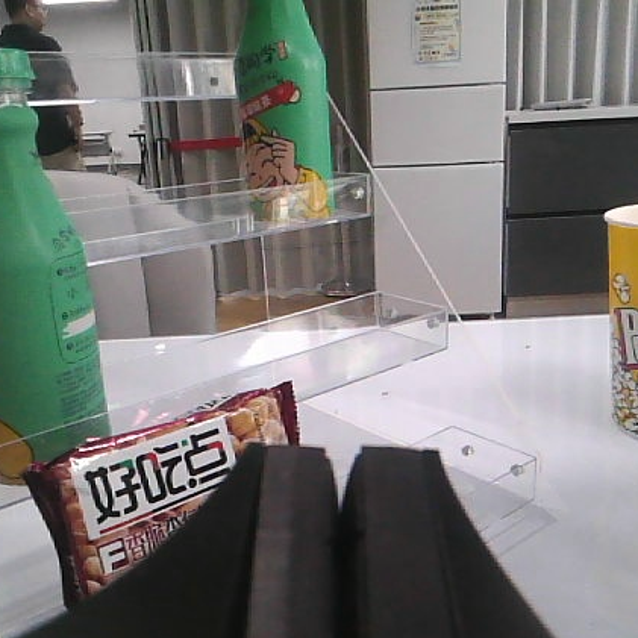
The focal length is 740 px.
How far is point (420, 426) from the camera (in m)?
0.653
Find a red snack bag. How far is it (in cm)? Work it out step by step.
Position in the image: (111, 499)
Endpoints: (51, 535), (298, 429)
Size in pixels = sqrt((298 - 51)^2 + (535 - 429)^2) = 269 px
Actual size ≈ 13.4 cm
Distance = focal length * actual size / size in pixels = 740 * 13.4 / 269 = 36.9 cm
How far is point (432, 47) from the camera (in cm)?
318.2
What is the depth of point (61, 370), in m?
0.362
